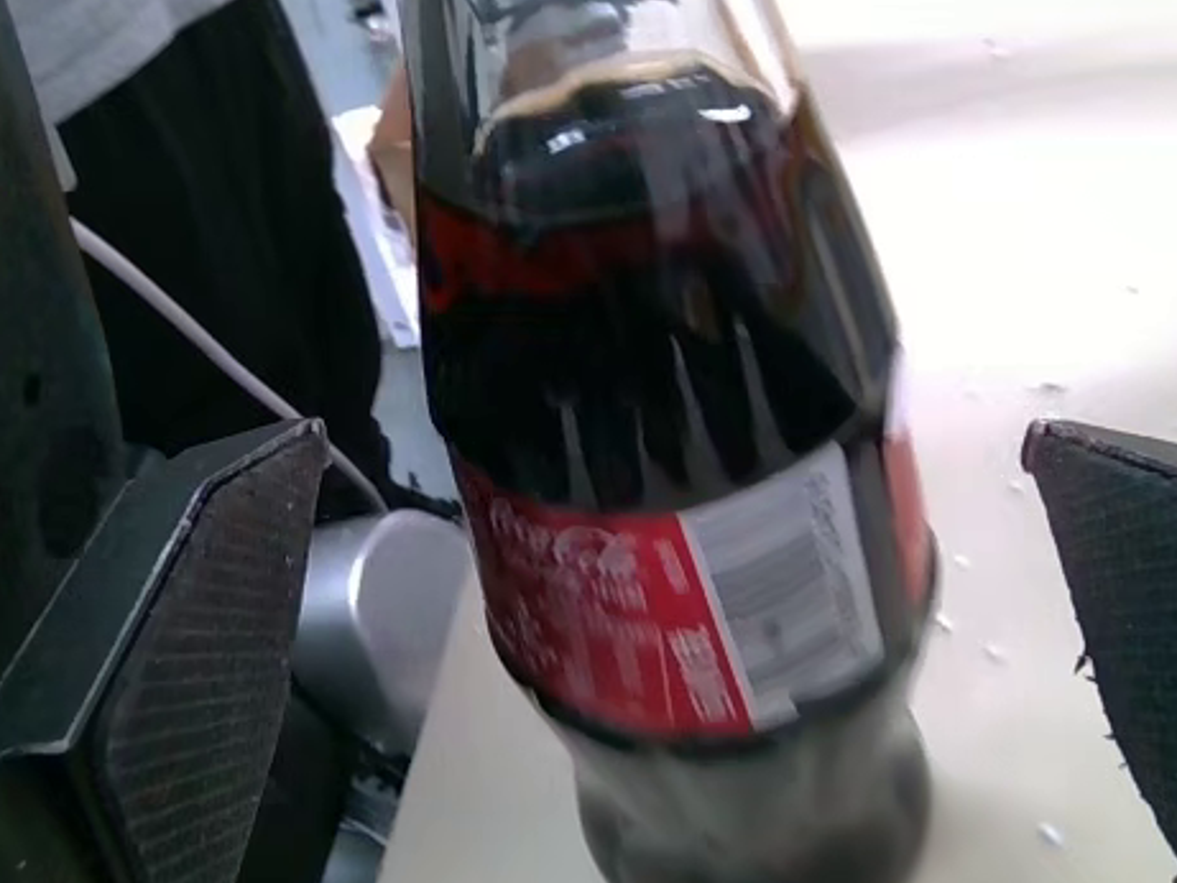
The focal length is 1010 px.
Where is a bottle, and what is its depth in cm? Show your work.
Pixel: (705, 432)
Edge pixels: (430, 392), (891, 316)
Size in the image = sqrt((891 - 430)^2 + (392 - 316)^2) = 467 px
Actual size ≈ 4.8 cm
Distance = focal length * actual size / size in the image = 1010 * 4.8 / 467 = 10.4 cm
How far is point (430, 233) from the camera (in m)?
0.10
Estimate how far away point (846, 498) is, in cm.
10.2
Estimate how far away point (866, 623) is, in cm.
11.0
